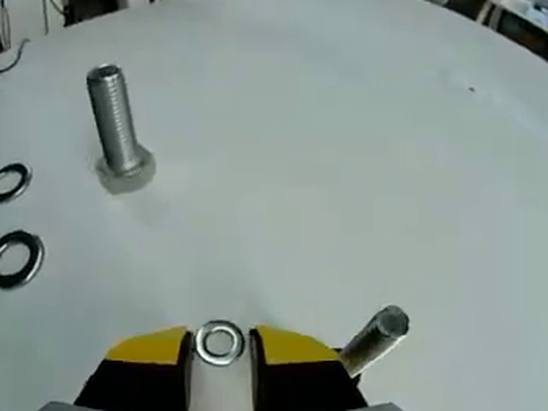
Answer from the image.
Does the camera see the spot at pixel x=388, y=397 at a greater distance than the spot at pixel x=336, y=306?
Answer: no
Is it the case that the spot at pixel x=236, y=405 lies farther from the camera than the spot at pixel x=145, y=24?
Answer: no
Which of these is closer to the viewer: the spot at pixel x=392, y=366 or the spot at pixel x=40, y=120?
Answer: The spot at pixel x=392, y=366 is the nearer one.
If I'm looking through this camera, how far away is the spot at pixel x=375, y=229? (in cm)
Answer: Its depth is about 17.2 centimeters.
Judging from the image, how far is the spot at pixel x=392, y=366 from the spot at pixel x=375, y=229? (in cm)
Answer: The distance is about 7.3 centimeters.
